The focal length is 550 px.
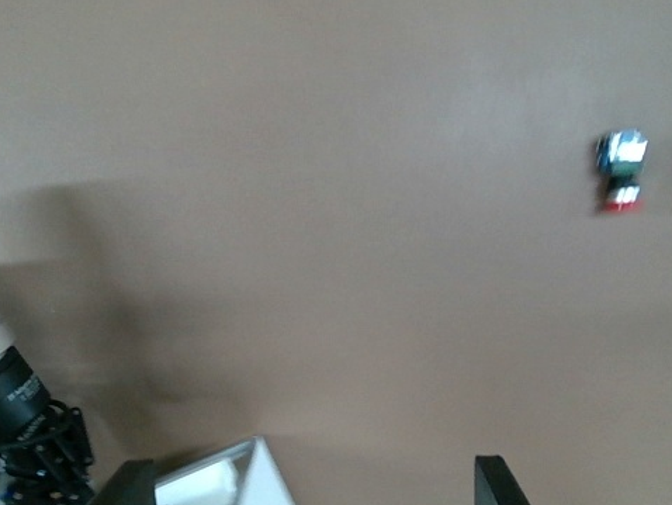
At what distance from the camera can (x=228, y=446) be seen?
1.942 feet

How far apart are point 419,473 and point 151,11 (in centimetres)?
55.9

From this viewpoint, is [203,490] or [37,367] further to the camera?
[37,367]

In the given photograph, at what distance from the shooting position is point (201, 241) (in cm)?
56.9

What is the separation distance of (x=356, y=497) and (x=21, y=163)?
19.69 inches

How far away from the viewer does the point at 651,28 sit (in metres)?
0.550

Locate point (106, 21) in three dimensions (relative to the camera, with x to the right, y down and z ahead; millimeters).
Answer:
(-226, -227, 546)

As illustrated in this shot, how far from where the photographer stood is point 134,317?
576 millimetres

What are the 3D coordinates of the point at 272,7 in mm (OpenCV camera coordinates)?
(-63, -242, 547)

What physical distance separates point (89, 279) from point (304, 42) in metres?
0.328

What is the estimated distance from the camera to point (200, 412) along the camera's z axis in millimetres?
588

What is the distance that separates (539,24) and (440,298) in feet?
0.974

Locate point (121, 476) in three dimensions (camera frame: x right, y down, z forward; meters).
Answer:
(-0.055, 0.057, 0.137)

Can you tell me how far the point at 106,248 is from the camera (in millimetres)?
568

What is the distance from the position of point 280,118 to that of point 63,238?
0.837 ft

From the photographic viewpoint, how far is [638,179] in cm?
56.6

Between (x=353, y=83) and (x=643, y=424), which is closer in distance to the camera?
(x=353, y=83)

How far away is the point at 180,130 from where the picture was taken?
558mm

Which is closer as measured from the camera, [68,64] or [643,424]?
[68,64]

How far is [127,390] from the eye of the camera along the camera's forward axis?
22.99 inches

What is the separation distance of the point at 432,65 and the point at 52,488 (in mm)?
509
